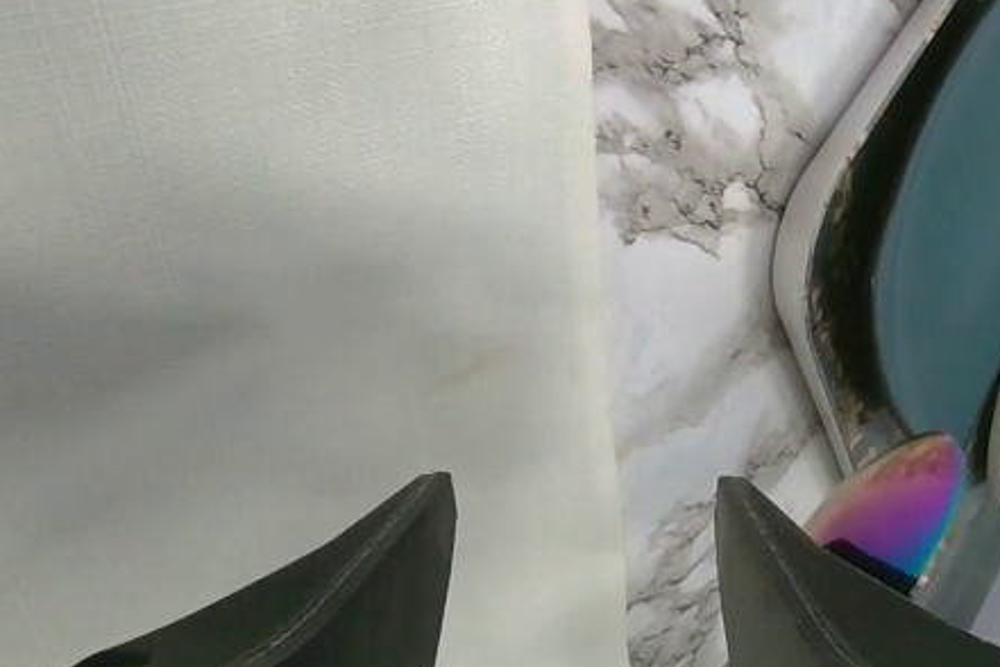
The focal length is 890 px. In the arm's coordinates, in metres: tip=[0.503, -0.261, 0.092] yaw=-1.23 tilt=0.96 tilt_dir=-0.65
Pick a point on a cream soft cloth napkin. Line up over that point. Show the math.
Cream soft cloth napkin: pixel (243, 255)
Where the gripper would land: (356, 395)
Offset right in the image ~ -0.020 m
Offset up in the image ~ 0.035 m
Image right, in the arm's axes = (cos(yaw), sin(yaw)) = (cos(-1.23), sin(-1.23)) = (0.334, -0.942)
Image up, in the arm's axes = (-sin(yaw), cos(yaw)) = (0.942, 0.334)
Move = offset right * image right + offset up * image up = -0.020 * (0.334, -0.942) + 0.035 * (0.942, 0.334) = (0.026, 0.031) m
Target = tip + move = (0.503, -0.261) + (0.026, 0.031) = (0.529, -0.230) m
Distance to move = sqrt(0.026**2 + 0.031**2) = 0.040 m
Already lined up (within 0.02 m)? 0.040 >= 0.02, so no
